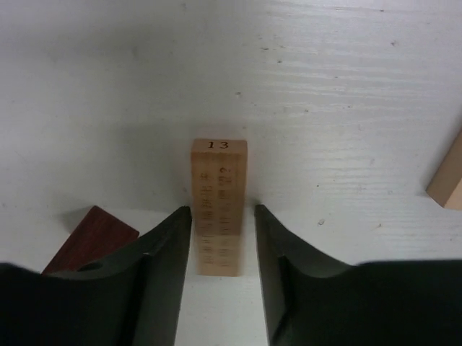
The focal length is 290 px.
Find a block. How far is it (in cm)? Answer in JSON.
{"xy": [219, 160], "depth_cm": 12.4}
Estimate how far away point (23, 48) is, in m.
0.11
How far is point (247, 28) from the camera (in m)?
0.11
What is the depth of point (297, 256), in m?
0.08
